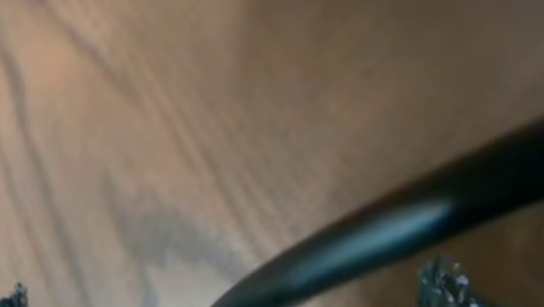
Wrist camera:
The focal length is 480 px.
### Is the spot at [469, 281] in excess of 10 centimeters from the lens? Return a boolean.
True

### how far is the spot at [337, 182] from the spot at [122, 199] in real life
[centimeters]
~10.1 centimeters.

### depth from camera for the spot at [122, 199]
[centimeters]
~22.2 centimeters.

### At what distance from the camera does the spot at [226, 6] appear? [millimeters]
~248 millimeters.

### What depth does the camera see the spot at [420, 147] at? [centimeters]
~19.6 centimeters.

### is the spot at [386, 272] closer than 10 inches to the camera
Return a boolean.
True

